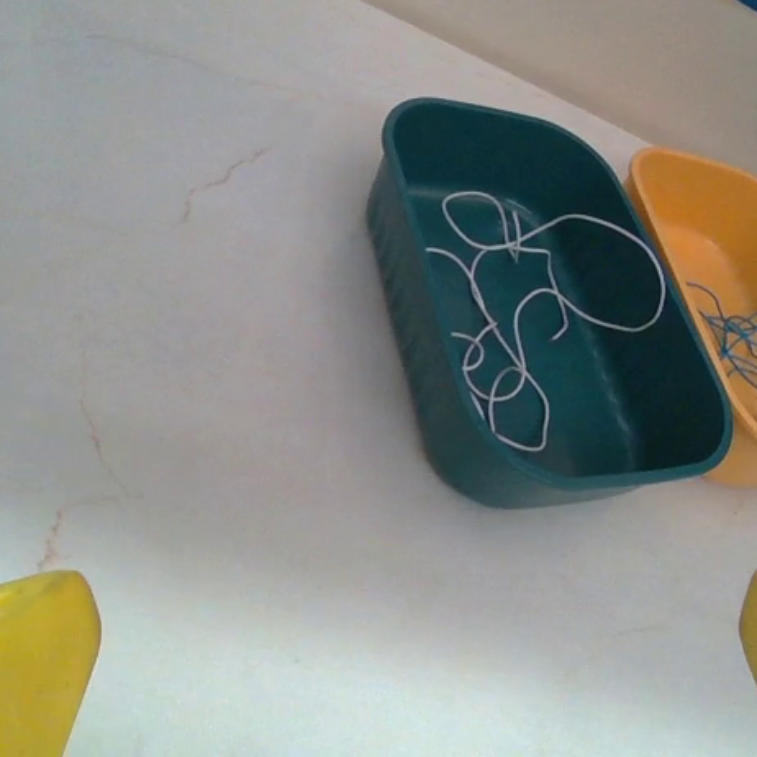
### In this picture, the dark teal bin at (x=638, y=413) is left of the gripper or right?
Right

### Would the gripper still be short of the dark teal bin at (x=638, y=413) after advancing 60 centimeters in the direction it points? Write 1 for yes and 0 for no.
0

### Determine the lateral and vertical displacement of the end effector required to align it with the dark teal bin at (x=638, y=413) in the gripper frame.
Right 13.3 centimeters, down 12.0 centimeters

